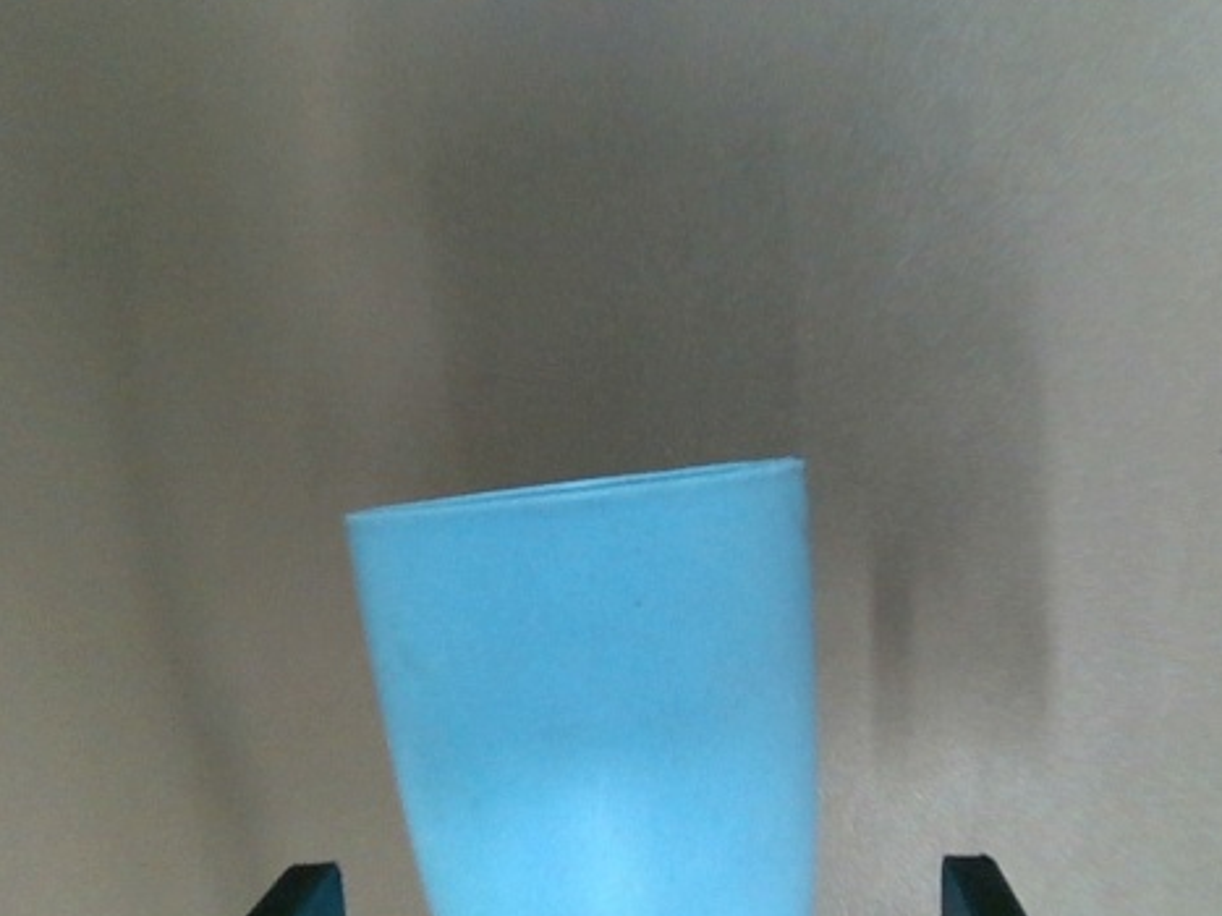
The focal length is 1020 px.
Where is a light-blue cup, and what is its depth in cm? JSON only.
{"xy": [592, 647], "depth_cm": 13.9}
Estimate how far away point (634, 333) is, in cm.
21.4
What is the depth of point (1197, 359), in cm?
19.7
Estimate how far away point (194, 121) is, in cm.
23.2
